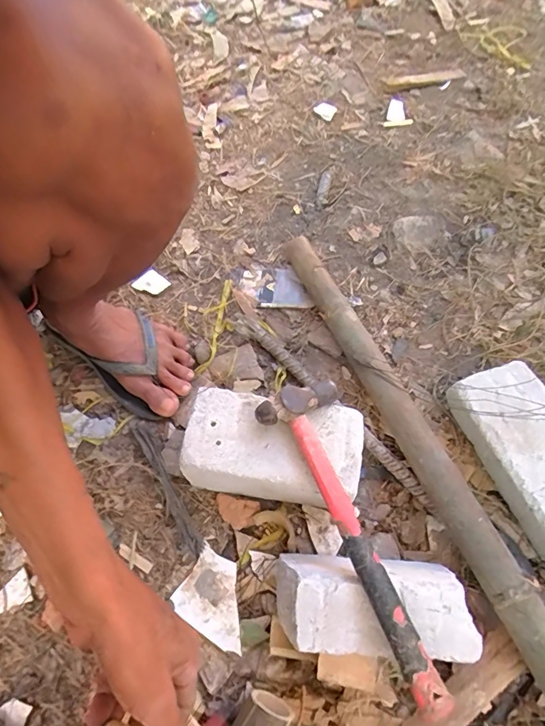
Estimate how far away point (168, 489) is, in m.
0.538
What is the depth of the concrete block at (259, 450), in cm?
52.8
